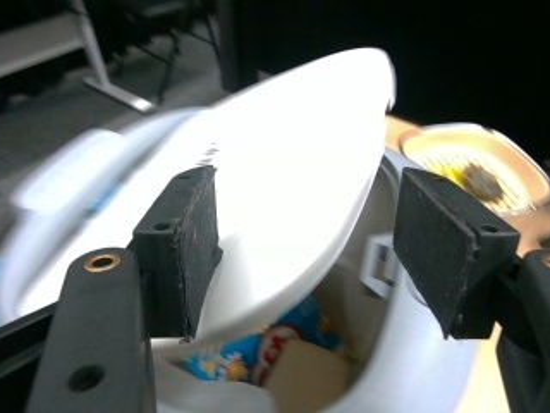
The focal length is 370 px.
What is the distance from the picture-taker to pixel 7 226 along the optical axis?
139.6 centimetres

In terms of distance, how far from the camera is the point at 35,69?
1.978 m

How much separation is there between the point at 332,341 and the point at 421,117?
1.160 meters

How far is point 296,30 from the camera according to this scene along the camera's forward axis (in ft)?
4.777

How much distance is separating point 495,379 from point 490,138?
0.268 m

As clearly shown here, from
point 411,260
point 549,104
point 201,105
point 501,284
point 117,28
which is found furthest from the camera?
point 117,28

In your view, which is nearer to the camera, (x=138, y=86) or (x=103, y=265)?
(x=103, y=265)

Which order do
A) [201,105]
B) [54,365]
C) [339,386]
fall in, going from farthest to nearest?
[201,105]
[339,386]
[54,365]

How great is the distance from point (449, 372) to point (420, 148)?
1.163ft

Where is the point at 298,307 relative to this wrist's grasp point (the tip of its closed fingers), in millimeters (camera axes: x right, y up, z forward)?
(13, -88, 203)

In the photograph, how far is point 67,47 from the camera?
5.957 ft

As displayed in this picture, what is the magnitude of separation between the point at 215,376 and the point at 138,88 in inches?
80.63

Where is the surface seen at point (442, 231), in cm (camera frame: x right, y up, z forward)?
(3.9, -0.6, 8.6)

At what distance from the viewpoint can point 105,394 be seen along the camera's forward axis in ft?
0.158

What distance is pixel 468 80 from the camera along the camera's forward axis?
1.112 m

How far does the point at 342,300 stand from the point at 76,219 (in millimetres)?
210

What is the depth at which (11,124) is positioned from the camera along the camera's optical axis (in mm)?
1831

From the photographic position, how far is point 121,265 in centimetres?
7.2

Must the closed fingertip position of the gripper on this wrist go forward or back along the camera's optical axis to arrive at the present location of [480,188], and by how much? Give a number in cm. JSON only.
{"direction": "forward", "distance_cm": 28.6}

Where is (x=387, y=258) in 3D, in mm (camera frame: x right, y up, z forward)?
(51, -24, 166)

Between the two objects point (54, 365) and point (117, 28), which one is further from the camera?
point (117, 28)

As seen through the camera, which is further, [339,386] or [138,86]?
[138,86]

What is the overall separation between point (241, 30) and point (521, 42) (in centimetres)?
96.9

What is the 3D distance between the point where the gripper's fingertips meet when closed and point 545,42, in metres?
1.152

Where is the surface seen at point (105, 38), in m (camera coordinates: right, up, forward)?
(-0.958, 0.950, 2.120)

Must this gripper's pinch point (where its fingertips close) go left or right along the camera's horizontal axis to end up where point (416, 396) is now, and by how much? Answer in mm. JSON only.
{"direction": "right", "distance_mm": 43}

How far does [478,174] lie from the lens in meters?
0.401
